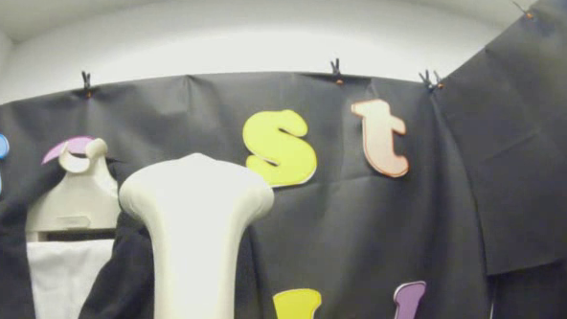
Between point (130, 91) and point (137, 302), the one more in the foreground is point (137, 302).
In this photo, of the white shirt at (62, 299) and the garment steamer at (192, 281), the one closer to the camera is the garment steamer.
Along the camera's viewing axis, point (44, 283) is 238 mm out.
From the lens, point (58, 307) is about 228 mm away.
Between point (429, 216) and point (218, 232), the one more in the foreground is point (218, 232).
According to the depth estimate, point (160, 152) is 817 mm from the camera.
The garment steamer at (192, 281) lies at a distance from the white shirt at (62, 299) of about 257 mm.
